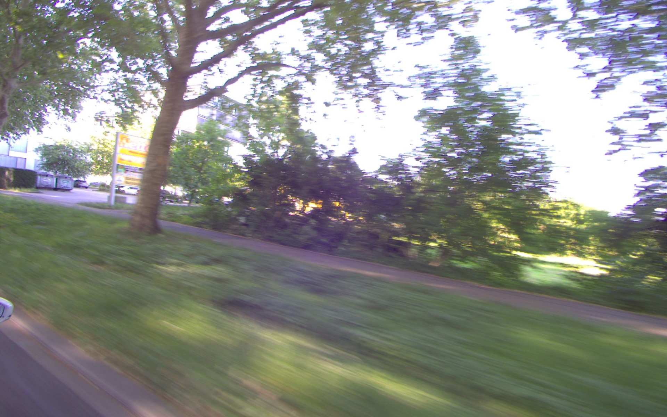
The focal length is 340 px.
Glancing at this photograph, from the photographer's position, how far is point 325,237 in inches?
643

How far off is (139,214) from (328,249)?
6812 millimetres

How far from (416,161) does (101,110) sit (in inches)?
825

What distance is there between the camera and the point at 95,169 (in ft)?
176

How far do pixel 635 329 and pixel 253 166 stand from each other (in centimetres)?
1479

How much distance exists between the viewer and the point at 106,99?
74.0 ft

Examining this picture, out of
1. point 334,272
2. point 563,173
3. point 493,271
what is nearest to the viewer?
point 334,272

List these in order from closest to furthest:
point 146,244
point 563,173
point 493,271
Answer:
point 146,244 → point 563,173 → point 493,271

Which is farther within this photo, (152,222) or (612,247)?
(612,247)

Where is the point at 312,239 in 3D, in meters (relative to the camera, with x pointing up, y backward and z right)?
(-0.79, -13.21, -0.87)

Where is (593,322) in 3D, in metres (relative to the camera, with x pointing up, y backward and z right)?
(-1.82, -6.19, 4.66)

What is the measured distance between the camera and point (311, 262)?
30.3ft

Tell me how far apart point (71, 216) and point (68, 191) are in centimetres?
2890

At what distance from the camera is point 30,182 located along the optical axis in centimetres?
2936

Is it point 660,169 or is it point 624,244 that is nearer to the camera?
point 660,169

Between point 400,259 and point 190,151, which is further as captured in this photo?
point 190,151

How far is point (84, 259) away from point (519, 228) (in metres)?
12.9

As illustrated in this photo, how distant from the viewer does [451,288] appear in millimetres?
7855

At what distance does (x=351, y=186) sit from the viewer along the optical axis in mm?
14385

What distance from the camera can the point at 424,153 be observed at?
44.5 ft

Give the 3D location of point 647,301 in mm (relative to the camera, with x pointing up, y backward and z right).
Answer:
(-1878, -8038, 7325)

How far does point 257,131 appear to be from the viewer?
19.0 metres

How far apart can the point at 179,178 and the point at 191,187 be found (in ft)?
3.30
